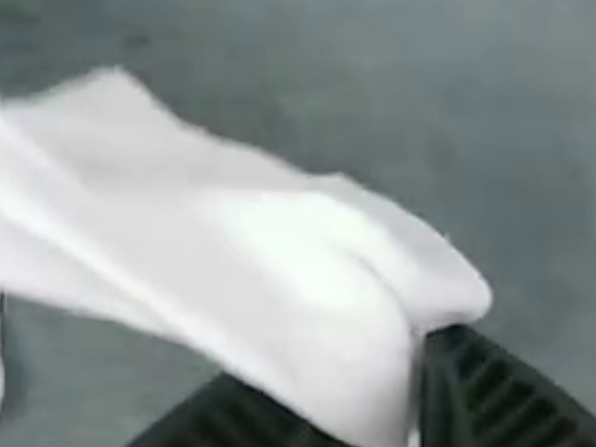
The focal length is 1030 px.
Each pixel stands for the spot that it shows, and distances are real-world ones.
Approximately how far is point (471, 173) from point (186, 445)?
0.250 metres

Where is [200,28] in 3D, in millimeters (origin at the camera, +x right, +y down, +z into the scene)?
(-28, -57, 305)

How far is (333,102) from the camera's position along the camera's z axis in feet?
1.058

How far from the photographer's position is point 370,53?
12.84 inches

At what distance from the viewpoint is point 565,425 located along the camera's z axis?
0.106 meters

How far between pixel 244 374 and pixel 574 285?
0.267 metres

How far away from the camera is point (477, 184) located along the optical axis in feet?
1.128

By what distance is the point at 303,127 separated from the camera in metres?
0.319

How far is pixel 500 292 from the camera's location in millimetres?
350

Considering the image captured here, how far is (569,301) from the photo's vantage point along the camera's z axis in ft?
1.186

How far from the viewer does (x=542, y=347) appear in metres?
0.358

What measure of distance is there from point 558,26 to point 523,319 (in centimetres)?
10.4

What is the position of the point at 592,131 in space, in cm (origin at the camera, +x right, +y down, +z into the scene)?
(10.6, -3.3, 36.2)

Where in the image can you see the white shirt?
[56, 237]
